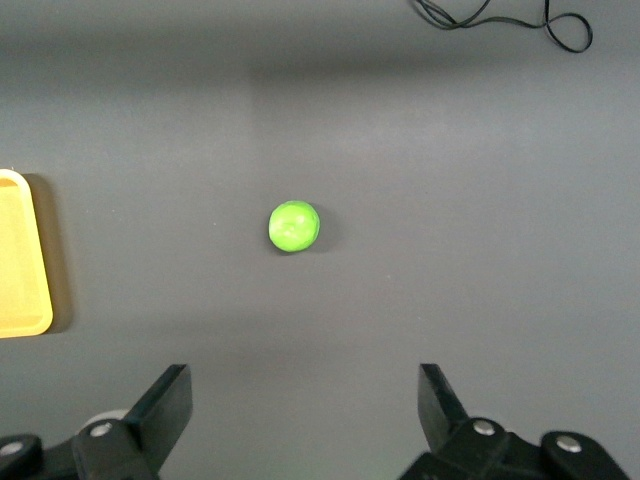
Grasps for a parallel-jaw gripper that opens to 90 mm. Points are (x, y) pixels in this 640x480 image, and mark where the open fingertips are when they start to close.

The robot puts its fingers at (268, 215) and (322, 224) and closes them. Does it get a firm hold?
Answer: Yes

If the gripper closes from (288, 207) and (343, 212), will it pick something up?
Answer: No

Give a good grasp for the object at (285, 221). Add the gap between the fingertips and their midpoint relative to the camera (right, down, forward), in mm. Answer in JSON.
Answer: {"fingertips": [[273, 204], [315, 247]], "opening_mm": 90, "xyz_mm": [-42, -23, 578]}

